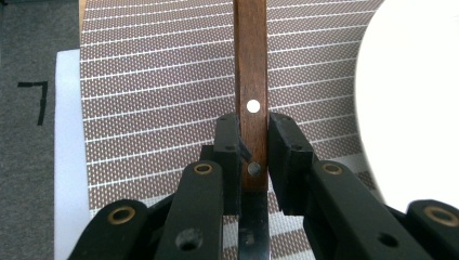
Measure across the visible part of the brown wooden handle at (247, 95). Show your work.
True size ≈ 1.2 cm
Edge pixels: (236, 95), (266, 95)
Size in pixels = 266 - 236 = 30 px
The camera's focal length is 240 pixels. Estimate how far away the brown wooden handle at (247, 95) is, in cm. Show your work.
Depth = focal length * true size / size in pixels = 240 * 1.2 / 30 = 9.6 cm
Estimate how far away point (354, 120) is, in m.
0.148
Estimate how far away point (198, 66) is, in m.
0.150
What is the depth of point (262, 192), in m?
0.094
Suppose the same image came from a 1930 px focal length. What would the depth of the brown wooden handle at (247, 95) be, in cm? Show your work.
Depth = focal length * true size / size in pixels = 1930 * 1.2 / 30 = 77.2 cm
